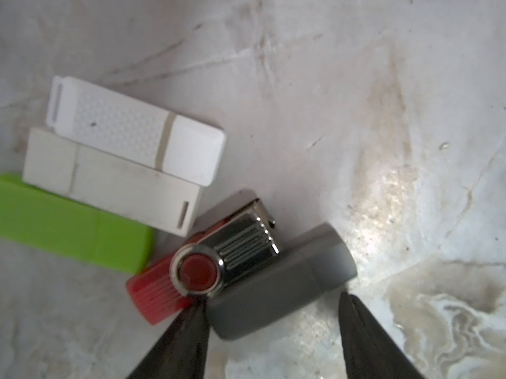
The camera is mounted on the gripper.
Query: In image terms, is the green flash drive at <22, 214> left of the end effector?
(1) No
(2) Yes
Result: 2
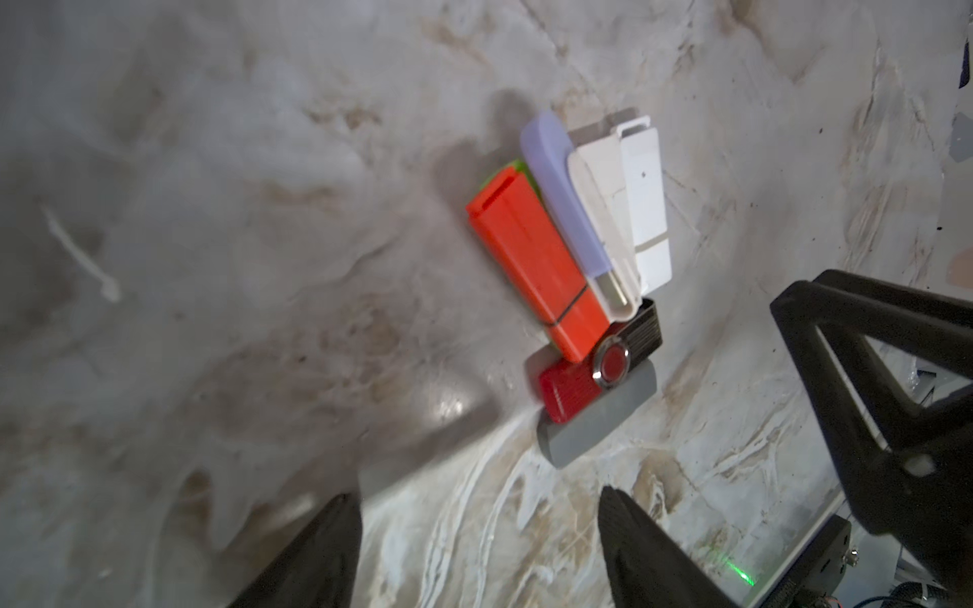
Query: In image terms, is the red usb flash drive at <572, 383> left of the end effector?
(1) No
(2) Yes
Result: 1
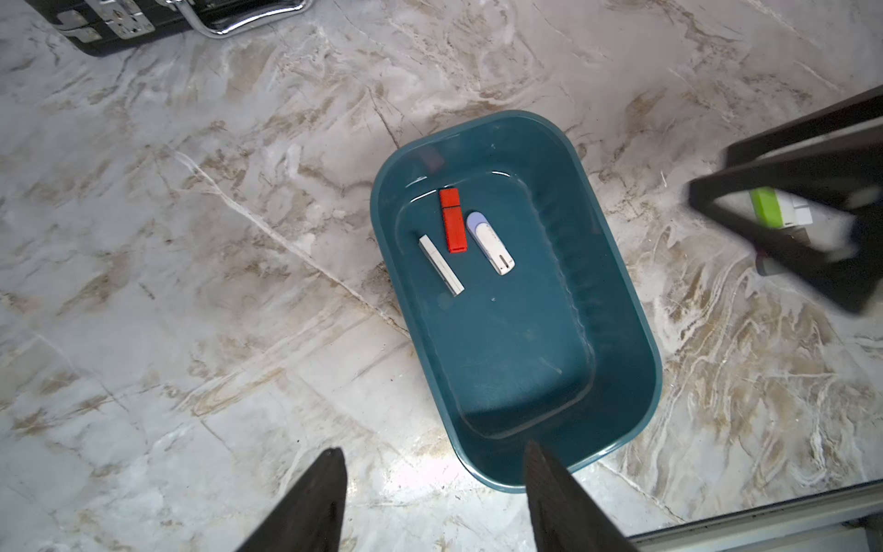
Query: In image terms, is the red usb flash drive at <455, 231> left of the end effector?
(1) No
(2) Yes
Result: 1
